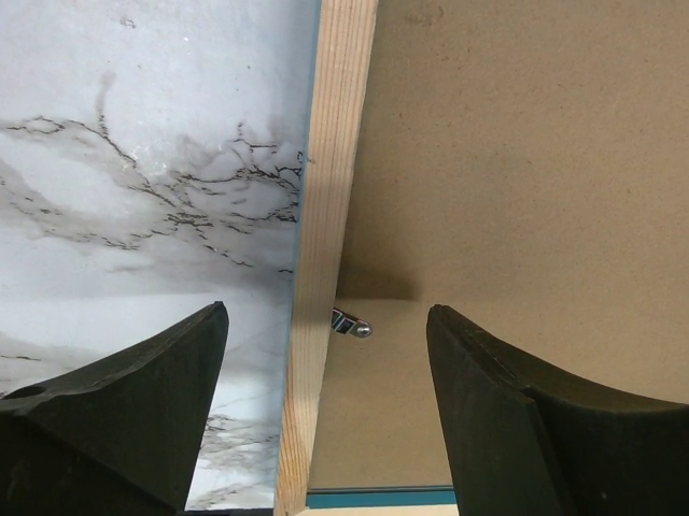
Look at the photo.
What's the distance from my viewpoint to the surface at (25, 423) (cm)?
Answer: Maybe 5.5 centimetres.
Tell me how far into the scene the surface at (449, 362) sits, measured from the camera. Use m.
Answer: Somewhere near 0.120 metres.
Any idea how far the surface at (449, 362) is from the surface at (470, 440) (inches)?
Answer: I'd say 0.9 inches.
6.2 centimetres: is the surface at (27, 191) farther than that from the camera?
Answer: yes
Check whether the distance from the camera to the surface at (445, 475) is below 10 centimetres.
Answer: no
